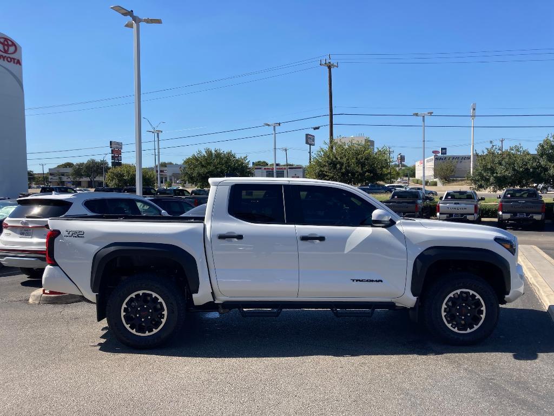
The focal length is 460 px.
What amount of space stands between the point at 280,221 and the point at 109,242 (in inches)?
77.5

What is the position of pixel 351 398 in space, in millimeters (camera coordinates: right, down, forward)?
(662, 1692, 4121)

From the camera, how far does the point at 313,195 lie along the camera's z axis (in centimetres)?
550

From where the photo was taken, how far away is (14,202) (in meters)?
11.9

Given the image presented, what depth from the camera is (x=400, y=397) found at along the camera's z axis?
13.5 ft

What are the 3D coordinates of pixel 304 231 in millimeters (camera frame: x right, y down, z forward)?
(316, 261, 5250)

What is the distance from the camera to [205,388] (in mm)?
4328

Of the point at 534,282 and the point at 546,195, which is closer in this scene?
the point at 534,282

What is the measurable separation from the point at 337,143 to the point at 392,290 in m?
32.2

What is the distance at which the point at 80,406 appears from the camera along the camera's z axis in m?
3.98

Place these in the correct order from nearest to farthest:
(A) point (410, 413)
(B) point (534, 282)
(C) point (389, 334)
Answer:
1. (A) point (410, 413)
2. (C) point (389, 334)
3. (B) point (534, 282)

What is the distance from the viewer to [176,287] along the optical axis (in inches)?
211

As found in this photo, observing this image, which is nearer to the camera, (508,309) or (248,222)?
(248,222)

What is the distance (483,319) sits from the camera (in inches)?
211

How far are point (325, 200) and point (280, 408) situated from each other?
245cm

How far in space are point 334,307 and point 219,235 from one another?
1573 mm

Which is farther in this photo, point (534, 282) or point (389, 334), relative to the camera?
point (534, 282)

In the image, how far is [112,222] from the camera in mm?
5379

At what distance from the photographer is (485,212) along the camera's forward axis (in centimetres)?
2398

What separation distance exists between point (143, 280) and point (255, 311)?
1.65 meters

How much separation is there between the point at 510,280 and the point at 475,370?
1254 mm

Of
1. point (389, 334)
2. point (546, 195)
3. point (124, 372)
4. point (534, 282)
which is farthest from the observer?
point (546, 195)

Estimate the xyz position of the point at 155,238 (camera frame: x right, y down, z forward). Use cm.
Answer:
(-137, 34, 523)
